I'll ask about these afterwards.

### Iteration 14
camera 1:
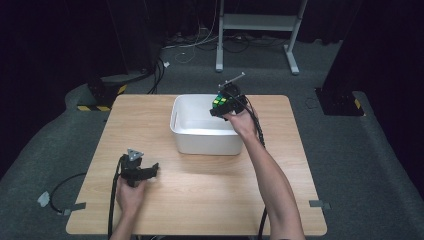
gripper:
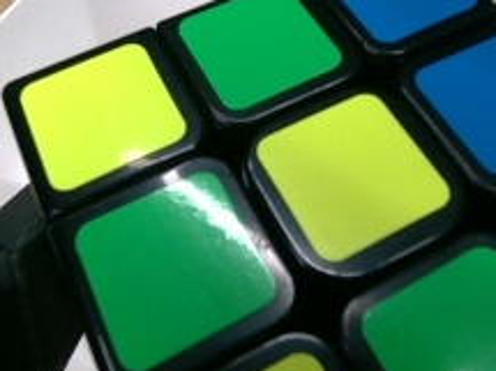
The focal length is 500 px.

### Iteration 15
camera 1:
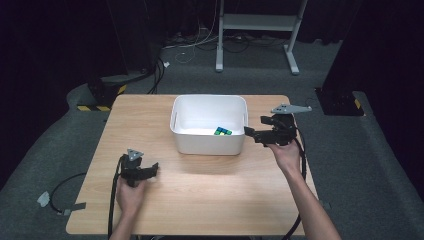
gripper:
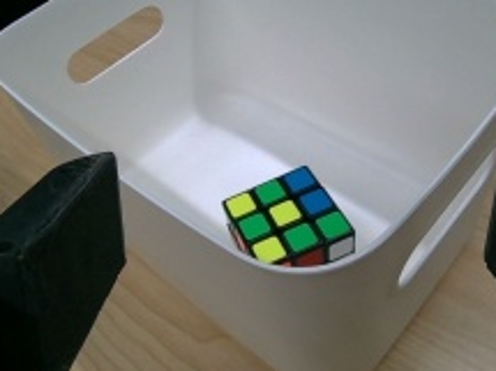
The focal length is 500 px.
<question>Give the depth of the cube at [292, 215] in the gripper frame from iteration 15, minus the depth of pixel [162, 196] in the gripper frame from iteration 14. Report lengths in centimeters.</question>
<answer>20.9 cm.</answer>
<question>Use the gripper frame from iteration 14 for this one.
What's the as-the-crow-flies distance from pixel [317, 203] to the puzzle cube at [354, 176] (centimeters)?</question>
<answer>0.7 cm.</answer>
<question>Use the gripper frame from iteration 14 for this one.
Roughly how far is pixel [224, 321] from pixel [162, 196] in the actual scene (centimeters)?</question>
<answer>1.9 cm.</answer>
